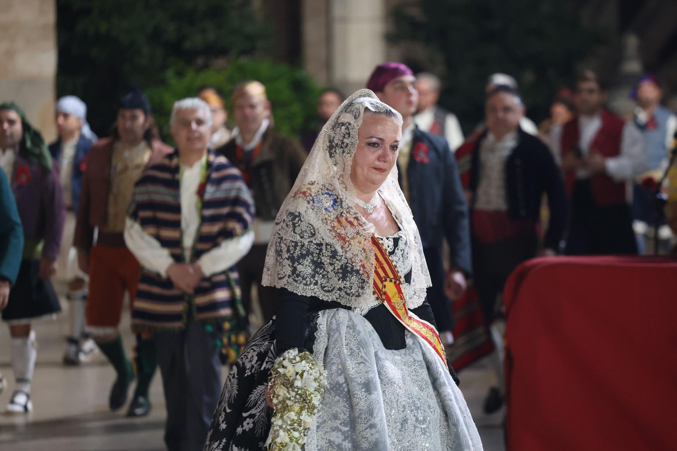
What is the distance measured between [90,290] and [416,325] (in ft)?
19.4

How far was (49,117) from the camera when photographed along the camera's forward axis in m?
18.2

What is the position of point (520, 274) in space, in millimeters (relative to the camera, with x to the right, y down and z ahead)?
(966, 262, 10391)

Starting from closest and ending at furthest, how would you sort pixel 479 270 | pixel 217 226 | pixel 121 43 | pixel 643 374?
pixel 643 374 → pixel 217 226 → pixel 479 270 → pixel 121 43

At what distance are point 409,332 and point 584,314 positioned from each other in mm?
2514

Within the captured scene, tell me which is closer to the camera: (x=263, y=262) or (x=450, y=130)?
(x=263, y=262)

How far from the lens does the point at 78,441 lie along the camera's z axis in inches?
474

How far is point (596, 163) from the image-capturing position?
617 inches

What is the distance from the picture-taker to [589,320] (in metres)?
9.84

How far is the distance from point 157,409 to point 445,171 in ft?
10.4

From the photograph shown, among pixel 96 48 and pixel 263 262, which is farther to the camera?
pixel 96 48

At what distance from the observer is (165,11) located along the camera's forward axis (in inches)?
1058

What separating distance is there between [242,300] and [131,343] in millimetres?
4643

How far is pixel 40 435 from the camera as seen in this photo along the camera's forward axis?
40.3 feet

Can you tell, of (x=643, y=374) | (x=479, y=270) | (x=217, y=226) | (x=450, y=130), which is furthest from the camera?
(x=450, y=130)

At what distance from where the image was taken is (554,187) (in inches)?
523

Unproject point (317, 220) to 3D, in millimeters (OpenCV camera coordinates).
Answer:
(-80, -19, 7309)

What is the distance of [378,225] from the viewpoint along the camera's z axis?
7.67 meters

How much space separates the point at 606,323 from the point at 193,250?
8.51 ft

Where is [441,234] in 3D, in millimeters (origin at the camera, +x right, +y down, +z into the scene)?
(607, 52, 11547)

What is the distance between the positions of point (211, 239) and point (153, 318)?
0.55 metres

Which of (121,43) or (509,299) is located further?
(121,43)

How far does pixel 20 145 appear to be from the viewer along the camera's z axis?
521 inches
